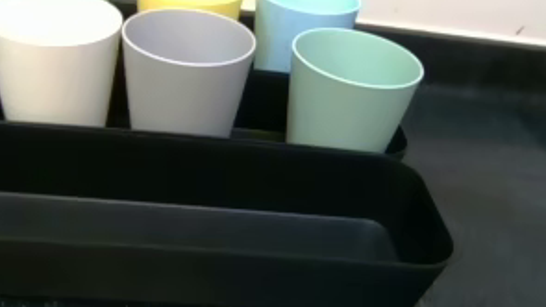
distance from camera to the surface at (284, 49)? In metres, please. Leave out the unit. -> 0.410
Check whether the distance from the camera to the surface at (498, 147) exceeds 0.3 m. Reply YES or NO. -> YES
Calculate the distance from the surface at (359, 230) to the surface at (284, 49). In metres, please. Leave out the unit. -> 0.138
